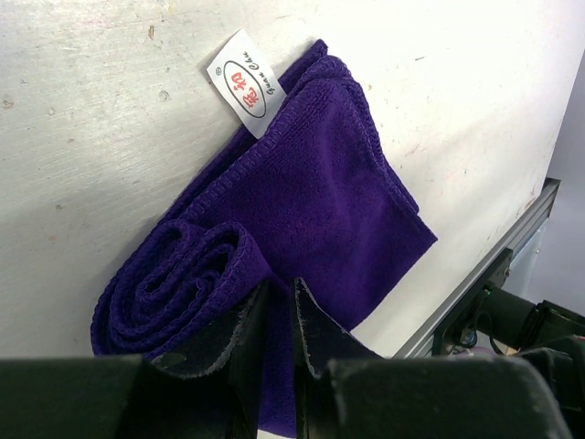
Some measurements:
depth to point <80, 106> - 102 mm
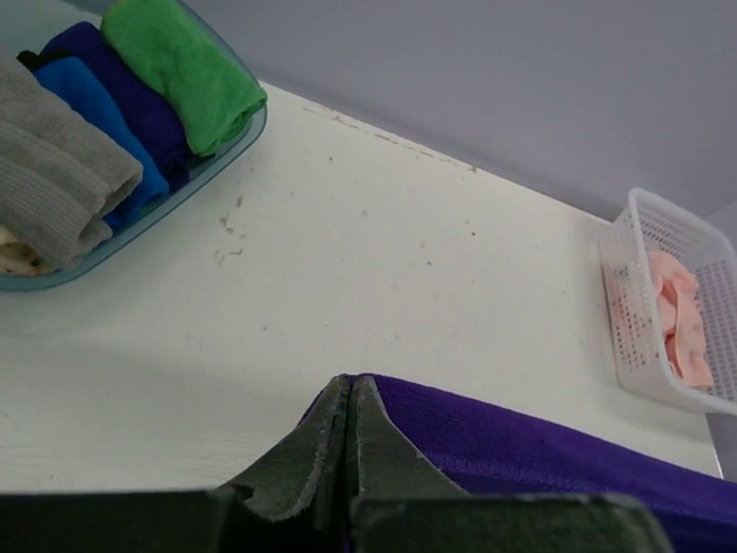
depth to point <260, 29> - 642 mm
